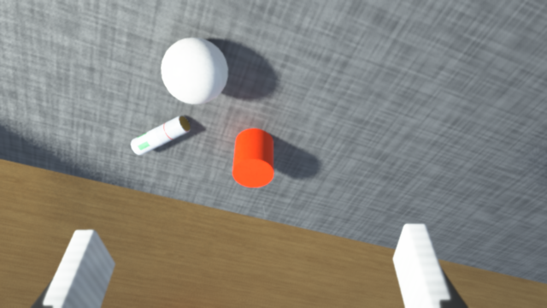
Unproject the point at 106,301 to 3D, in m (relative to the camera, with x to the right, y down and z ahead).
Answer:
(-1.026, 0.905, 2.355)

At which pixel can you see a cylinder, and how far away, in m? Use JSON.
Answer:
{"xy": [253, 158], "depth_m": 0.289}

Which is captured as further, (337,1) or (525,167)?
(525,167)

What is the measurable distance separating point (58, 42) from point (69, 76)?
2.7cm

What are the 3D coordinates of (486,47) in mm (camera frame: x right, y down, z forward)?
(148, -74, 266)

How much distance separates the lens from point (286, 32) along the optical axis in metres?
0.26

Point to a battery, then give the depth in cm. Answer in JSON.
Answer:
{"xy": [161, 135], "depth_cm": 30.2}

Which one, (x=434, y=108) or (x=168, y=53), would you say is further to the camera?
(x=434, y=108)

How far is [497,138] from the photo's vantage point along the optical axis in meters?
0.32

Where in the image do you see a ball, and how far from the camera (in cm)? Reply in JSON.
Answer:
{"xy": [194, 70], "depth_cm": 23.3}

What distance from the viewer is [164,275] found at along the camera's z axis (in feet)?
7.02

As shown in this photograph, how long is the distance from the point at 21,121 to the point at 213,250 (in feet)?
5.72

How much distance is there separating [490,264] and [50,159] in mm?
492

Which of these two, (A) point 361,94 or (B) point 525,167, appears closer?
(A) point 361,94

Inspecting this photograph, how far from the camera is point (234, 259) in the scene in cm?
203.4

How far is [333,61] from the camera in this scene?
273mm

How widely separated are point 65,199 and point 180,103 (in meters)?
1.65

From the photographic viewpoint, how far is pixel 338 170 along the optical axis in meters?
0.35

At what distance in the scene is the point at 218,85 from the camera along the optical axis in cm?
24.5
